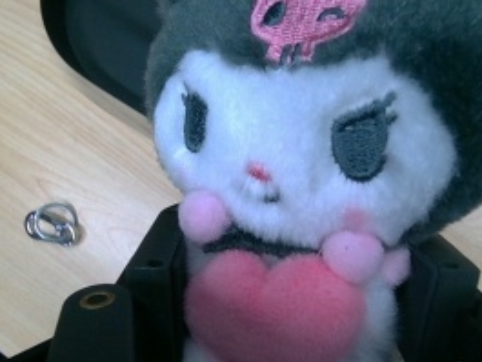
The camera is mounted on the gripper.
### Which one's nearer, the silver carabiner clip at (53, 226) or the plush at (344, 110)?
plush

### How much jaw opening does the silver carabiner clip at (53, 226) require (centimeters)?
3.1

### What's the length of the vector from the silver carabiner clip at (53, 226) to the plush at (344, 110) (centimeters)?
30.7

